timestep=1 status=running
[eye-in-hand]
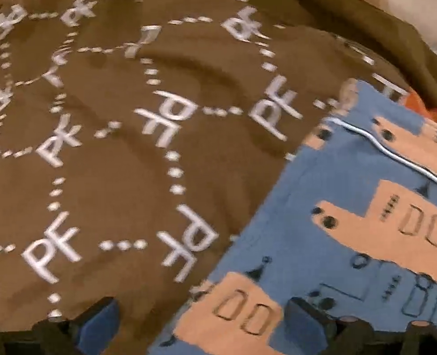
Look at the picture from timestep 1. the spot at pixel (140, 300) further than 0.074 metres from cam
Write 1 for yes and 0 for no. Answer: 1
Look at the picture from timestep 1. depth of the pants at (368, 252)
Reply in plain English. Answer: About 0.150 metres.
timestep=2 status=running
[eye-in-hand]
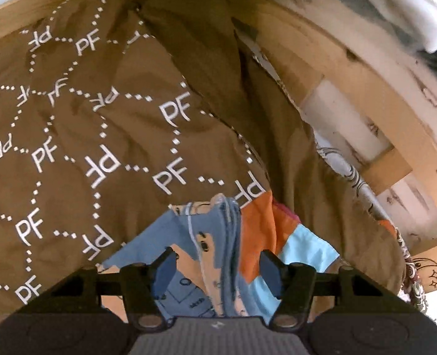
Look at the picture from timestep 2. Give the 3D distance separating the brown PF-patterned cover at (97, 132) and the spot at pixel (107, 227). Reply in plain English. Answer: That's roughly 0.085 metres.
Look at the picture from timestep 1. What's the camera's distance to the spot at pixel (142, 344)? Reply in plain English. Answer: Roughly 0.151 metres from the viewpoint.
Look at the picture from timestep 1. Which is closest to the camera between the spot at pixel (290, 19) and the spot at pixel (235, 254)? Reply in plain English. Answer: The spot at pixel (235, 254).
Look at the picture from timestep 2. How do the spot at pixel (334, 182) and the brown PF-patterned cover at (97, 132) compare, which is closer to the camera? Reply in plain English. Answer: Pretty sure it's the brown PF-patterned cover at (97, 132).
